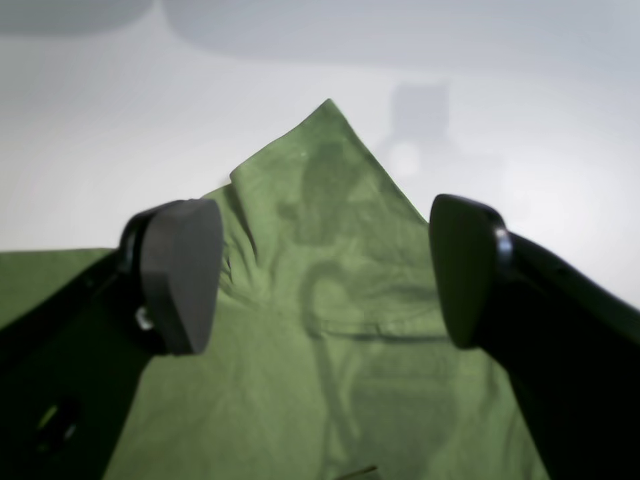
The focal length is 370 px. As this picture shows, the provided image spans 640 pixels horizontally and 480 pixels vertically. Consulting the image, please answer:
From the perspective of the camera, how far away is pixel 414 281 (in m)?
0.287

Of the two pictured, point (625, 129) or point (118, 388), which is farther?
point (625, 129)

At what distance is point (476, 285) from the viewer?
3.26 inches

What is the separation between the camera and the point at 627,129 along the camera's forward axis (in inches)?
11.40

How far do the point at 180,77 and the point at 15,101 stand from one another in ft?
0.521

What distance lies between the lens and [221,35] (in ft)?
1.063

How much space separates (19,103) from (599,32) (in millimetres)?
513

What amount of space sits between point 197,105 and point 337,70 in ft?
0.409

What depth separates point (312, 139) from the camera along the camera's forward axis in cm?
30.4

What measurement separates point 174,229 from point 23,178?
1.126ft

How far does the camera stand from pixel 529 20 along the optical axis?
0.992ft

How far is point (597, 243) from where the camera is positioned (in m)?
0.279

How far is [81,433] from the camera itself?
0.064 metres

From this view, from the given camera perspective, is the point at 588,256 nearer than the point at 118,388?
No

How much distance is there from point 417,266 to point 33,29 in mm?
413

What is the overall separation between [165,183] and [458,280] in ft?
0.931

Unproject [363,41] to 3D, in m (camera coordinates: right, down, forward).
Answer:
(0.037, -0.169, 0.311)

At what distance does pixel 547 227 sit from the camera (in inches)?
11.09

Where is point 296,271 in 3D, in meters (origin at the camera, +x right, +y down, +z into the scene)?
(-0.019, 0.025, 0.291)

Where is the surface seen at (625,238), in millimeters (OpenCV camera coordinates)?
(237, -1, 279)

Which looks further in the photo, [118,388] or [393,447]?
[393,447]
